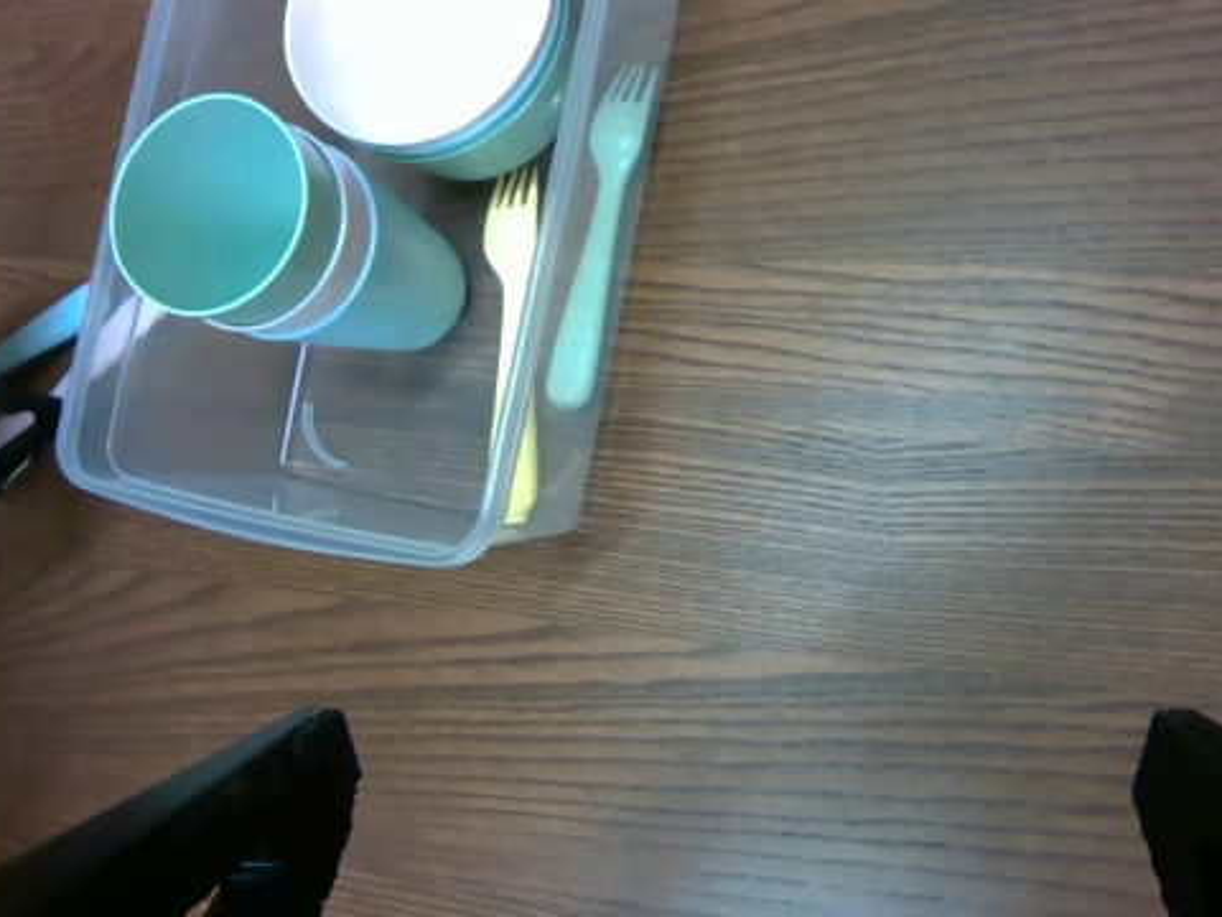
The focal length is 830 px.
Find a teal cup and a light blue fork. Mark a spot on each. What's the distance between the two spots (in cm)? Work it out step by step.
Teal cup: pixel (222, 205), depth ~ 30.6 cm
Light blue fork: pixel (619, 131), depth ~ 31.5 cm
Gap across the image ~ 15.0 cm
Depth gap = 31.5 - 30.6 = 0.9 cm
Total distance = sqrt(gap across the image**2 + depth gap**2) = sqrt(15.0**2 + 0.9**2) = 15.0 cm
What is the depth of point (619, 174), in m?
0.325
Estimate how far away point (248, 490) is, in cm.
32.9
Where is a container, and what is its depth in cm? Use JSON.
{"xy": [329, 449], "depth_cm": 39.5}
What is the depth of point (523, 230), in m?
0.364
